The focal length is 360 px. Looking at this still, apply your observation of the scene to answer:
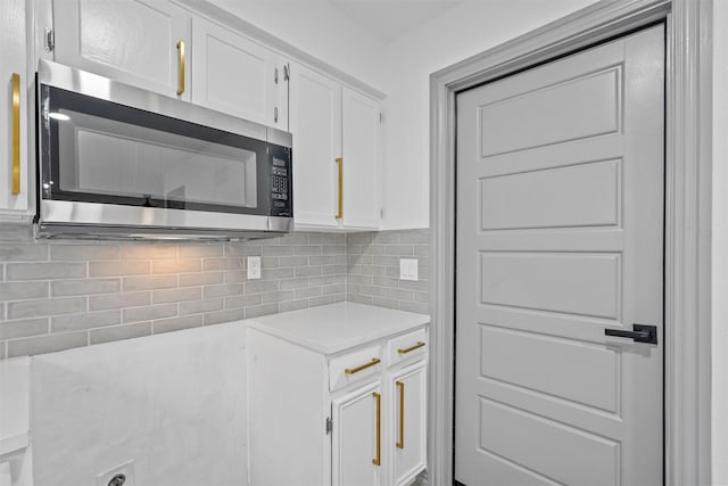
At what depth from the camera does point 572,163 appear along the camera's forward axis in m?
1.52

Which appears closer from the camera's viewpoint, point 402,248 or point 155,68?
point 155,68

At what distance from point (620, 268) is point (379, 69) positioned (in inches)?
62.4

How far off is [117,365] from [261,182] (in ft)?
2.85

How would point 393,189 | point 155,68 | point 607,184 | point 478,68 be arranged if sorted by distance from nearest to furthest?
point 155,68 → point 607,184 → point 478,68 → point 393,189

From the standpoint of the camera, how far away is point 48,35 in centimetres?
100

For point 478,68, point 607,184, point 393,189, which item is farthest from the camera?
point 393,189

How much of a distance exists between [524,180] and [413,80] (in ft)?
2.78

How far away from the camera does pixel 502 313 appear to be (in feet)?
5.74

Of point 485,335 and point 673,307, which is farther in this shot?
point 485,335

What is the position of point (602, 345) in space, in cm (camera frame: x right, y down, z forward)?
(97, 42, 147)

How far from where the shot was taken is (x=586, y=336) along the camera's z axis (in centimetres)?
150

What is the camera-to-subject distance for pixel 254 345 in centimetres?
169

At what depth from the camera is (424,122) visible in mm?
1959

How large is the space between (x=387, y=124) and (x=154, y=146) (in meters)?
1.31

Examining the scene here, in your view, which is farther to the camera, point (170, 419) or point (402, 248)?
point (402, 248)

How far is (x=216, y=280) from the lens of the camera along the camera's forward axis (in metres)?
1.68

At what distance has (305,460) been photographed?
4.71ft

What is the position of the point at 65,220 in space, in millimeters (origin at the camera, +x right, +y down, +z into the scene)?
(-799, -61, 963)

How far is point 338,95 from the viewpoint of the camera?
6.03ft

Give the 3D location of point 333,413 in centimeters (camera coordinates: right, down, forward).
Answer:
(-12, 66, 140)

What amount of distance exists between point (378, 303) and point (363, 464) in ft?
2.84

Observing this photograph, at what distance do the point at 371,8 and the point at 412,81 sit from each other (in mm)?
413
